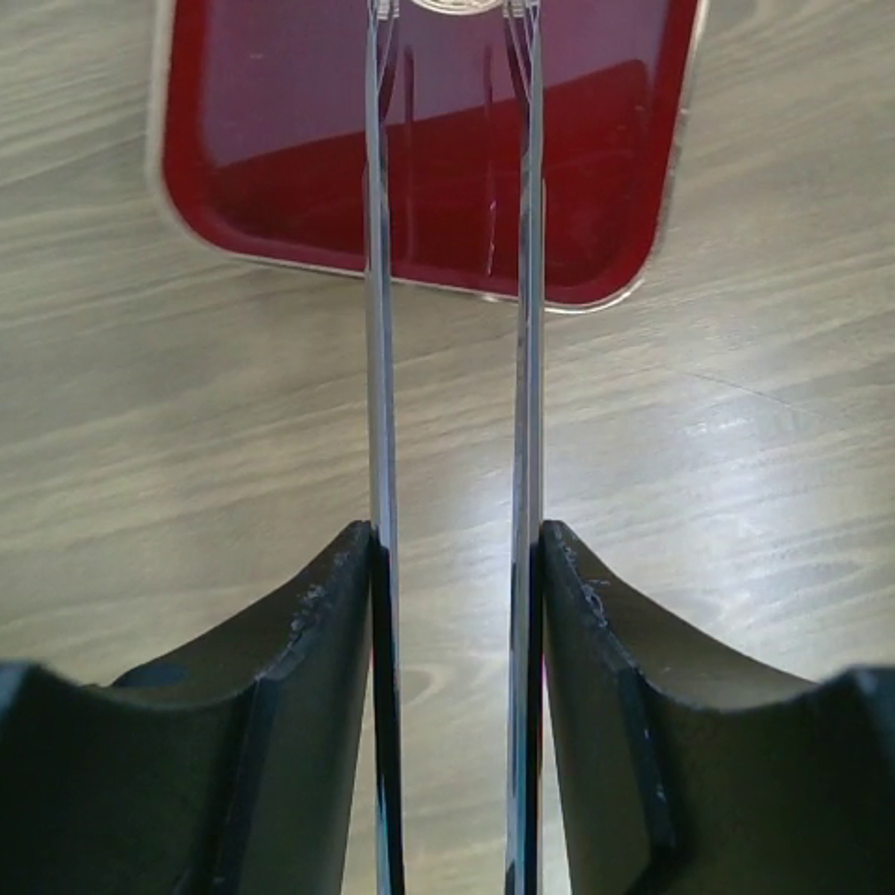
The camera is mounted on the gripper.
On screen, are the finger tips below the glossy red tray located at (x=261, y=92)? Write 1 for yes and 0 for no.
1.
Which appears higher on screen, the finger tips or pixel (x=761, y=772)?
The finger tips.
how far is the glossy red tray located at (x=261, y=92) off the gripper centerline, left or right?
2.6 inches to the left.
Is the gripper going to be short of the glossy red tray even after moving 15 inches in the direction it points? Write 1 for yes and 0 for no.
0
